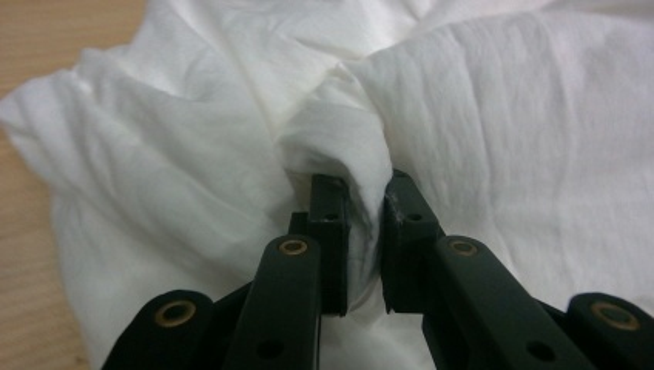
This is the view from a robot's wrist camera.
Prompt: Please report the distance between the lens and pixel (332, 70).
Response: Approx. 150 mm

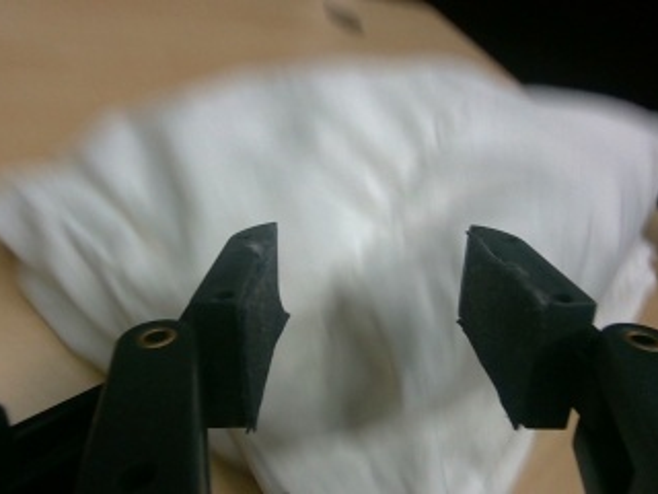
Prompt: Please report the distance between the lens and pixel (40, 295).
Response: Approx. 175 mm

